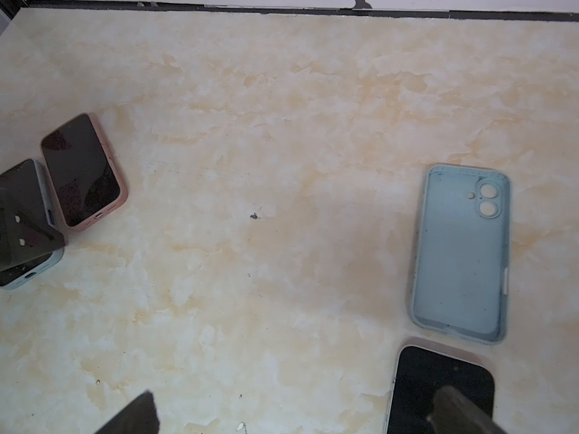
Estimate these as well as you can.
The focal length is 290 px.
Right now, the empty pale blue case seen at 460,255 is 22.4 cm from the gripper tips.
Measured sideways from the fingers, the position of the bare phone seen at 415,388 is 9.2 cm right.
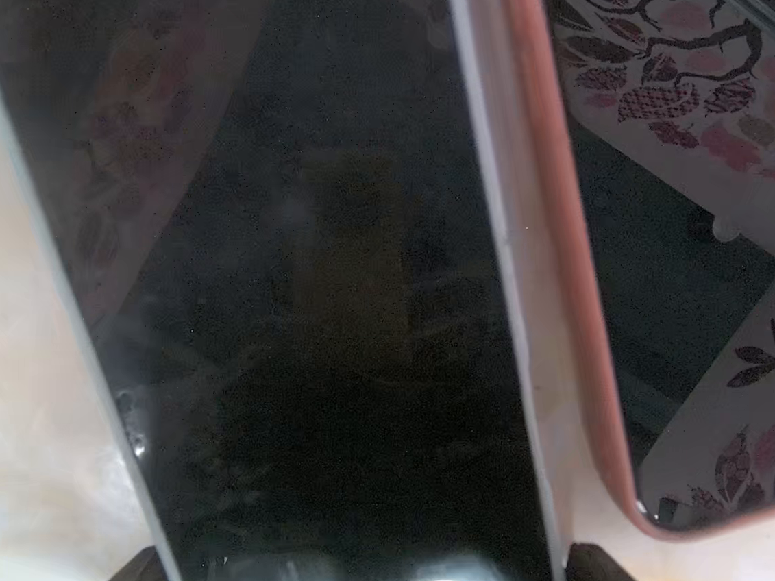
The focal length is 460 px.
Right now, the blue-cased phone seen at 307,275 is 6.1 cm from the gripper tips.
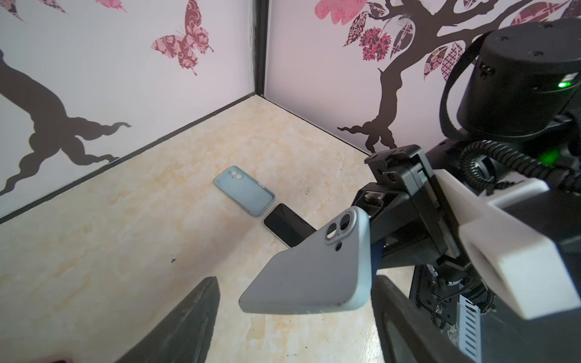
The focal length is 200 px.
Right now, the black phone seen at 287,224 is 37.3 cm from the gripper tips.
